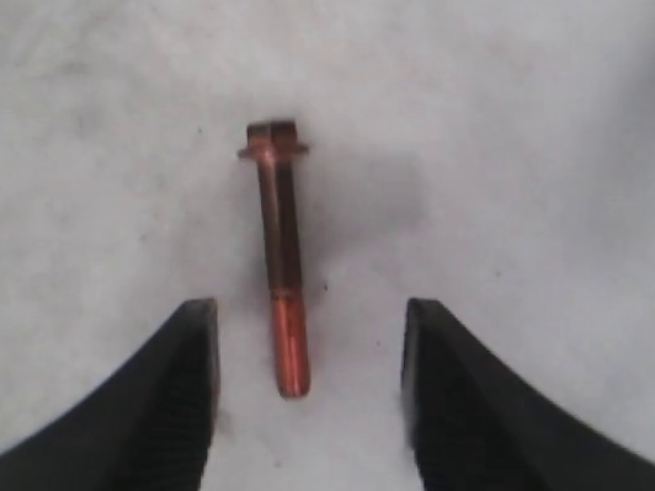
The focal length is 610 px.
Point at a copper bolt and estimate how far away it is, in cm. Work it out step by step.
Position in the image: (280, 255)
Opposite edges: (273, 121), (274, 355)
Apparent size = √((274 - 273)² + (355 - 121)²) = 234 px
Physical size ≈ 6.7 cm
Depth = focal length × physical size / apparent size = 610 × 6.7 / 234 = 17.5 cm
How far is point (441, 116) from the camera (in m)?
0.200
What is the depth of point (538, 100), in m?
0.208
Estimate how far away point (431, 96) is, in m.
0.200
